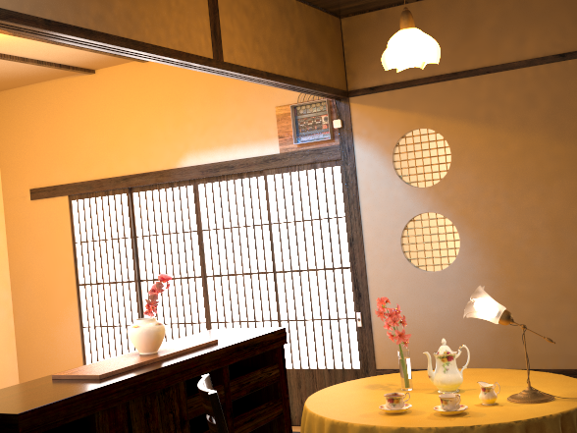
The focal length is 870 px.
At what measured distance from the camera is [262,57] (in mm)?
5281

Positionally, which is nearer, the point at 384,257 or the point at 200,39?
the point at 200,39

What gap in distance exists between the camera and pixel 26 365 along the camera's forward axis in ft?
26.1

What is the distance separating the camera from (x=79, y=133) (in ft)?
24.9

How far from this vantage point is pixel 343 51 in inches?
255

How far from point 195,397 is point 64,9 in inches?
73.9

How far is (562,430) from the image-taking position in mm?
3631

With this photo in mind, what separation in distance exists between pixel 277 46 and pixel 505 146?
173 cm

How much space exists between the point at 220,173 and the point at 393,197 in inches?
57.0

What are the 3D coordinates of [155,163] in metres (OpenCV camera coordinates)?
(-1.12, -0.45, 7.26)

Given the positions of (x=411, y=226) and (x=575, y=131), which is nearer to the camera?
(x=575, y=131)

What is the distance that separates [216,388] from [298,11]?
8.97 ft

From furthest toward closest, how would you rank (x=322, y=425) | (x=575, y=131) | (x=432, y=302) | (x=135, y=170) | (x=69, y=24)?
(x=135, y=170), (x=432, y=302), (x=575, y=131), (x=322, y=425), (x=69, y=24)

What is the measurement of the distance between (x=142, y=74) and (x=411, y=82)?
2.34 m

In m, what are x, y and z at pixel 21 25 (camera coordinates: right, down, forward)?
(-1.06, -0.76, 3.37)

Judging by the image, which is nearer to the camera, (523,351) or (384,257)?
(523,351)

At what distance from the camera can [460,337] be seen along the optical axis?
6.19 metres

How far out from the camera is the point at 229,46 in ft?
16.1

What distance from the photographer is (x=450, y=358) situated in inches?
164

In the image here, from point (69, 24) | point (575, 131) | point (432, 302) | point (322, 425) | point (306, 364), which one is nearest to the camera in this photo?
point (69, 24)

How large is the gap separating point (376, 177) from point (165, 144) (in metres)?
1.87

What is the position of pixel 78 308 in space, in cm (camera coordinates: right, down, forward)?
(-188, 83, 768)

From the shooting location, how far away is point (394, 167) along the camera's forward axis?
20.9 ft
